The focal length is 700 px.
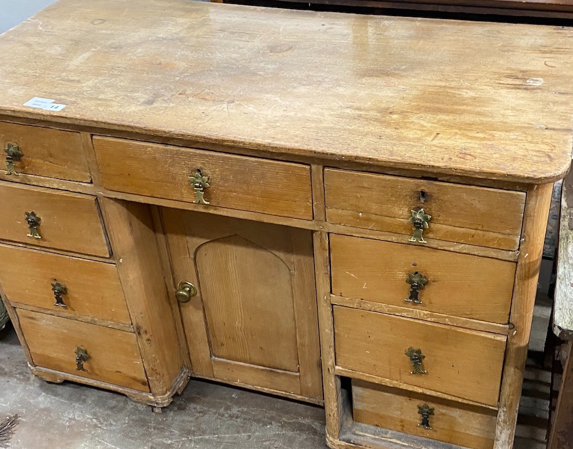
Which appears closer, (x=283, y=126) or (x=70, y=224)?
(x=283, y=126)

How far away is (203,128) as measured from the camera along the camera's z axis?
51.9 inches

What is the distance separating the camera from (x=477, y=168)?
1.17m

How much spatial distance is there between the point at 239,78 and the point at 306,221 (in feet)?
1.16

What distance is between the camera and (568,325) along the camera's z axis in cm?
116

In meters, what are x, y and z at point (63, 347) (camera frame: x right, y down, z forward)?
(-0.62, 0.34, 1.92)

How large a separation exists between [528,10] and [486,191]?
85 centimetres

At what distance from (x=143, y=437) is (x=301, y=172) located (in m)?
0.99

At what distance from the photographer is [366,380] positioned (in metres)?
1.62

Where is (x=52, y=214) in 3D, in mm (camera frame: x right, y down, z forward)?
(-538, -23, 1591)

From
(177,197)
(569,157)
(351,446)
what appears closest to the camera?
(569,157)

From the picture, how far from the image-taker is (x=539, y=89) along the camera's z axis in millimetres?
1383

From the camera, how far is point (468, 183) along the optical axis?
1.22 metres

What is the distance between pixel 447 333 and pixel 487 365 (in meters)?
0.11

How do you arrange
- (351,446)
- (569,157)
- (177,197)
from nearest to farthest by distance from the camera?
(569,157) < (177,197) < (351,446)

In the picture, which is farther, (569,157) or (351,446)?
(351,446)

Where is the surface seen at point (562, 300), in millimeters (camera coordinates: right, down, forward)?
(467, 129, 1205)

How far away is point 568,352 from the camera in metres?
1.29

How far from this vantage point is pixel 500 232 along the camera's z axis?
1.26 m

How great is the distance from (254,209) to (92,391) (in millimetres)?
961

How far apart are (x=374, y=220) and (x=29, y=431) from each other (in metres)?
1.21

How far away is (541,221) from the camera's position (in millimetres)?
1241

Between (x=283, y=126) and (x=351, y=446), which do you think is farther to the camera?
(x=351, y=446)
